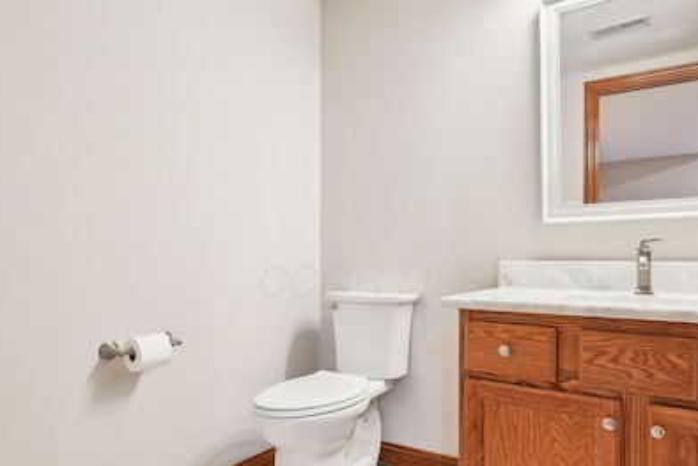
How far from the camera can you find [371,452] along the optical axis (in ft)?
6.60

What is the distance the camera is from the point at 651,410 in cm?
112

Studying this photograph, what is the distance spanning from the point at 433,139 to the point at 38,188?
1.46 metres

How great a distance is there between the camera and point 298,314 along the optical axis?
7.66 ft

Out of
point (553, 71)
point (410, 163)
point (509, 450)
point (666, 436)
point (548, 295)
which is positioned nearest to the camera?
point (666, 436)

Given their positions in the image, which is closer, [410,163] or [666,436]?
[666,436]

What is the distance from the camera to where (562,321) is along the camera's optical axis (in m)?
1.27

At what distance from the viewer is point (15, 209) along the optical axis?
1428 mm

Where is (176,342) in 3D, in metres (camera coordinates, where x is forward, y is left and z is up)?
(1.69, 0.60, -0.39)

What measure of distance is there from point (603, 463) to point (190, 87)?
6.06 feet

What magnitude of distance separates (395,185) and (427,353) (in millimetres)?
770

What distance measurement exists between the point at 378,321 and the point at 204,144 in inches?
39.2

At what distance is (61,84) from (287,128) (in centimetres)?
97

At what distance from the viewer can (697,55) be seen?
1.61 metres

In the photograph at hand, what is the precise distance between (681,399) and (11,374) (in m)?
1.77

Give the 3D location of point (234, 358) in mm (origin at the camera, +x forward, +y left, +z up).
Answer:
(2006, 474, -534)

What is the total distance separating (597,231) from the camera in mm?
1725

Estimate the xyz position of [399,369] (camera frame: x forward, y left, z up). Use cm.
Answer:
(203, -22, -60)

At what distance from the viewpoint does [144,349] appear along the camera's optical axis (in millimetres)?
1565

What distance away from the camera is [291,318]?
7.52 feet

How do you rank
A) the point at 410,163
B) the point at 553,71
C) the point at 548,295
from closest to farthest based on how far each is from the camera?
the point at 548,295, the point at 553,71, the point at 410,163

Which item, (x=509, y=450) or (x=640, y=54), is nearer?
(x=509, y=450)

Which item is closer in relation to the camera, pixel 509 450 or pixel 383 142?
pixel 509 450
